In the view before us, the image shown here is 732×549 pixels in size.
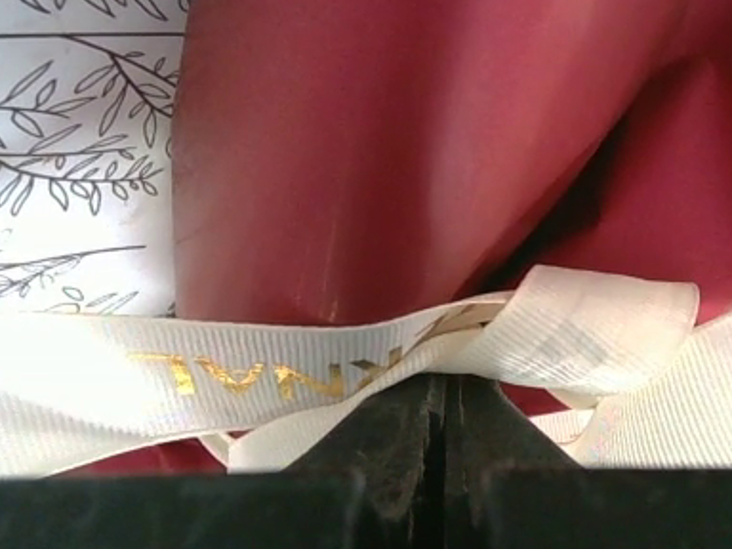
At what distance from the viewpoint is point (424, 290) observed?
11.6 centimetres

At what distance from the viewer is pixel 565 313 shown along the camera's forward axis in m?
0.122

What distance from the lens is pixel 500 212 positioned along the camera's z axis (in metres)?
0.109

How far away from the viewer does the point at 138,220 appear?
0.127 metres

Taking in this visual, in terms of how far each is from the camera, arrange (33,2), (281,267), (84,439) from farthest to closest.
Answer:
(84,439), (281,267), (33,2)

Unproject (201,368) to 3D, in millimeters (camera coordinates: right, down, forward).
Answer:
(-27, 16, 129)

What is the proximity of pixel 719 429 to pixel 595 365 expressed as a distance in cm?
3.2

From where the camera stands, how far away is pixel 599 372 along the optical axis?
0.129m

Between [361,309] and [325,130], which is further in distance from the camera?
[361,309]

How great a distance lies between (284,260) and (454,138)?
34mm

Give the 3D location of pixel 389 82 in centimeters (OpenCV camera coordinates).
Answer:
(0.3, -2.4, 9.1)

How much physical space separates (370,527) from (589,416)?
4.27 inches

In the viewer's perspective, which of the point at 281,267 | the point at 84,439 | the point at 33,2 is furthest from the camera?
the point at 84,439

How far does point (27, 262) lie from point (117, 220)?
14 millimetres

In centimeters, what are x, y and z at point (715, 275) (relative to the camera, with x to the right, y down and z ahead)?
(6.8, 0.0, 13.8)

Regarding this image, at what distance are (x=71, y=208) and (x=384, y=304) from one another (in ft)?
0.158

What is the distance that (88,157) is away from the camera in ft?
0.347

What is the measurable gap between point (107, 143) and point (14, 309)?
0.038 m

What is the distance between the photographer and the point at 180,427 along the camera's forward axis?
0.137 m

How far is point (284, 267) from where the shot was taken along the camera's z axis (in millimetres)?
116

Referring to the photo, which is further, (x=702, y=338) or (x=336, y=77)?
(x=702, y=338)

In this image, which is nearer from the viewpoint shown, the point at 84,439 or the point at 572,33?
the point at 572,33

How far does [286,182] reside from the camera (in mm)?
104
